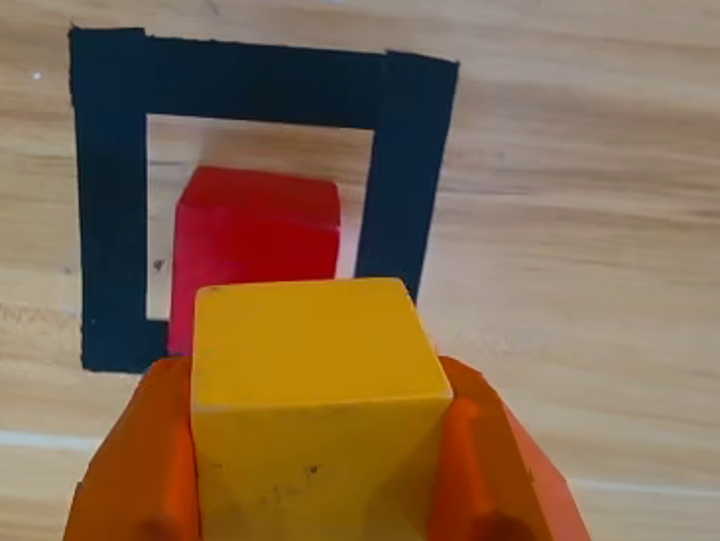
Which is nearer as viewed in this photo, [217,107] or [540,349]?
[217,107]

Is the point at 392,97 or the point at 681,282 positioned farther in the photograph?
the point at 681,282

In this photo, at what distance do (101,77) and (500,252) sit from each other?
0.122 m

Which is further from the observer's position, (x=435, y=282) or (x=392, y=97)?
(x=435, y=282)

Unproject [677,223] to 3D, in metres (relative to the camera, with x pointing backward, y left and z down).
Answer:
(-0.232, -0.090, -0.013)

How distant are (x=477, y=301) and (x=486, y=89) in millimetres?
62

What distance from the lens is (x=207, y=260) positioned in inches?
7.22

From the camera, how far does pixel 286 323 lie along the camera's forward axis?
0.138 metres

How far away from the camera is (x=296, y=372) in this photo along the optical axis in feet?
0.415

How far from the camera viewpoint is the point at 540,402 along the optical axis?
252mm

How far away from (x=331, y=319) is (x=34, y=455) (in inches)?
6.37

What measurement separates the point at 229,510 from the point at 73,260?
0.405 feet

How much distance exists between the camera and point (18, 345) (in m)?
0.233

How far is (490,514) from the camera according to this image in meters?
0.101

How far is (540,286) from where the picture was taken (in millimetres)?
237

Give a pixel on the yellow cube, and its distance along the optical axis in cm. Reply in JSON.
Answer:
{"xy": [317, 396], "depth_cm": 12.1}

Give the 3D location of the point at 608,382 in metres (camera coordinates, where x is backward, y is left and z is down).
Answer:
(-0.251, -0.078, 0.036)

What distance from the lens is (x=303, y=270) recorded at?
0.608 feet
